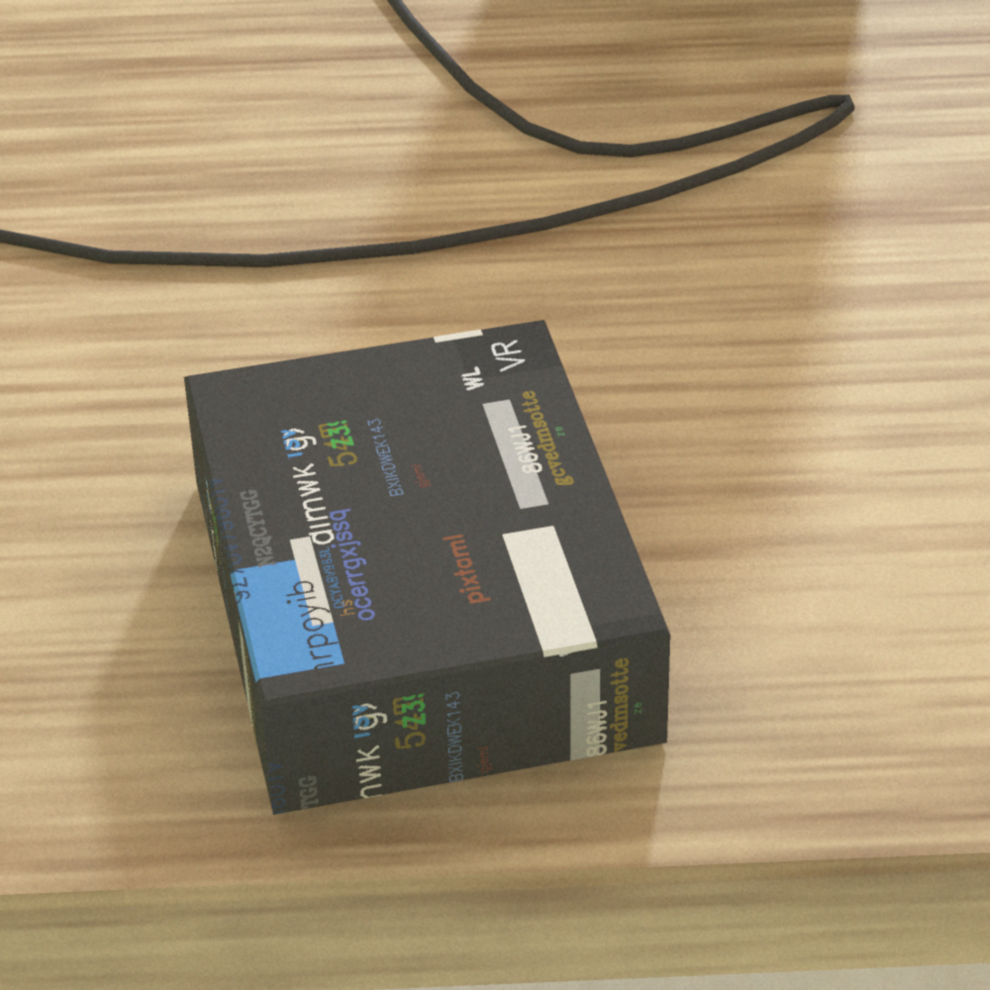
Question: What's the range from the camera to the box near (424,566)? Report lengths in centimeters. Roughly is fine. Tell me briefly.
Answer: Somewhere near 51 centimetres.

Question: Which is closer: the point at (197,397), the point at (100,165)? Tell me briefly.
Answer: That would be the point at (197,397).

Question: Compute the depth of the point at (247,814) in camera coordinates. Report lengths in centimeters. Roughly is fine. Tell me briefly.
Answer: Roughly 51 centimetres from the viewpoint.

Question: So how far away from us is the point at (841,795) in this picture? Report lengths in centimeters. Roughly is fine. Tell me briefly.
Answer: 51 centimetres.

